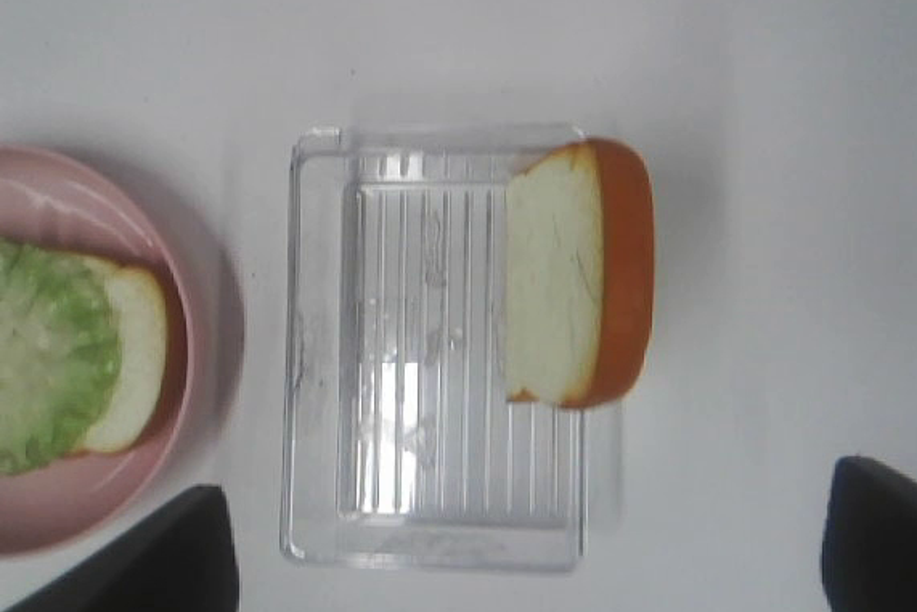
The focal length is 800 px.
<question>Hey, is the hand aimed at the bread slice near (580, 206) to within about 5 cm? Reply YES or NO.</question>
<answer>YES</answer>
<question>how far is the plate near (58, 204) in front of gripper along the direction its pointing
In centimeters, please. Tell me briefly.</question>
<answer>31.2 cm ahead.</answer>
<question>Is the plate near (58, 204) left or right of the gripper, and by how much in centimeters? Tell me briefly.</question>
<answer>From here, 22.6 cm to the left.</answer>
